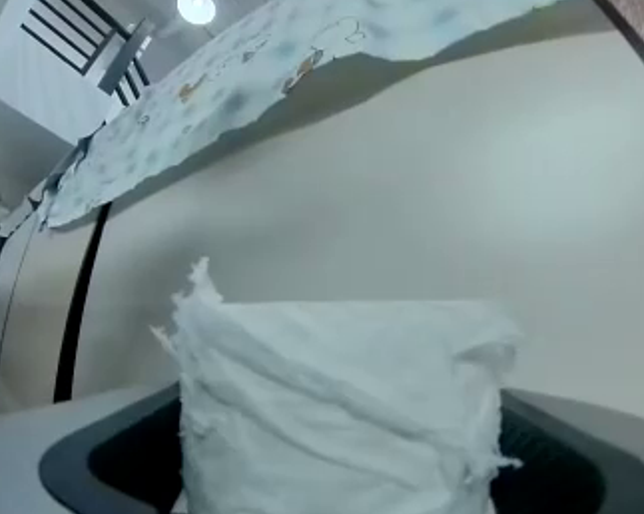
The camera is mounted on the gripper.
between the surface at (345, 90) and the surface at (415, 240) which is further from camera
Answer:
The surface at (345, 90)
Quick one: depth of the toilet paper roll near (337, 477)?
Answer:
~6.4cm
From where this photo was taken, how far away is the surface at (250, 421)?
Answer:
~7.2cm
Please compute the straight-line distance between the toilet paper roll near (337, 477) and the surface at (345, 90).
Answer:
~33.4cm
